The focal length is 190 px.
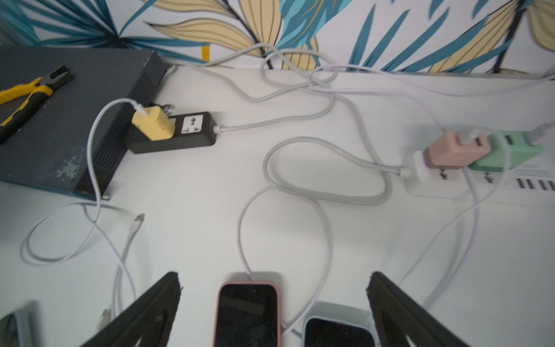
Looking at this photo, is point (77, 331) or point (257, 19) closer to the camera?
point (77, 331)

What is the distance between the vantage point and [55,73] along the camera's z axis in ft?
1.257

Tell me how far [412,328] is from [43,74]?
672 mm

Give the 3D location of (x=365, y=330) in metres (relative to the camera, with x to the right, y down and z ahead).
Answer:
(0.096, 0.154, 0.201)

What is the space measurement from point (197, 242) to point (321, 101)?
12.10 inches

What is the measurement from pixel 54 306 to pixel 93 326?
69mm

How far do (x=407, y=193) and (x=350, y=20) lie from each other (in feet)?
0.961

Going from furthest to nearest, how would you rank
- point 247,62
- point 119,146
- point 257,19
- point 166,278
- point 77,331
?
1. point 247,62
2. point 257,19
3. point 119,146
4. point 77,331
5. point 166,278

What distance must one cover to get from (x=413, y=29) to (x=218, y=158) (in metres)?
0.401

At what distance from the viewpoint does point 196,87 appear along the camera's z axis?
1.384ft

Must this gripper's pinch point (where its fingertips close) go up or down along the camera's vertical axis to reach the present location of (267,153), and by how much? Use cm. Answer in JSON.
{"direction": "up", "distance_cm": 7.7}

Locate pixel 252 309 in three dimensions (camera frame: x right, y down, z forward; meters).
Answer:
(-0.023, 0.147, 0.222)

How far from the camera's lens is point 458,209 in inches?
10.10

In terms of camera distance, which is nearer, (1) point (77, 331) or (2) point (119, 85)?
(1) point (77, 331)

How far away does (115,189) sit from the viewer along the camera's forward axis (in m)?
0.330

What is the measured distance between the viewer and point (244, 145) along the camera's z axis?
1.119 ft

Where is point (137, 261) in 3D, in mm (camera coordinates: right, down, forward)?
(-189, 119, 272)

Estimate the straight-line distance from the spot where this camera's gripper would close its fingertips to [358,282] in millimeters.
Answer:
187

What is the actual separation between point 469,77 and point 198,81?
1.791 feet

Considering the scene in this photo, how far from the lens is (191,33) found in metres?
0.414

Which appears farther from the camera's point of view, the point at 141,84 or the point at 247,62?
the point at 247,62

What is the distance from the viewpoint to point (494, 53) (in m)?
0.348

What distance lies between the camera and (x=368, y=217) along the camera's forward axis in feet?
0.868

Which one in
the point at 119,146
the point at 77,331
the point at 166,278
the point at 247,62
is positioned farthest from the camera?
the point at 247,62

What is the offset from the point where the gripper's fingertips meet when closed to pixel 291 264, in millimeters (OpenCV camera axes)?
(23, 61, 155)

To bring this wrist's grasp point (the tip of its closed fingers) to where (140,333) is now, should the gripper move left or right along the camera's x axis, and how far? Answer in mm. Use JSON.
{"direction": "left", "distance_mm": 48}

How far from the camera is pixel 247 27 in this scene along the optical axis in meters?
0.385
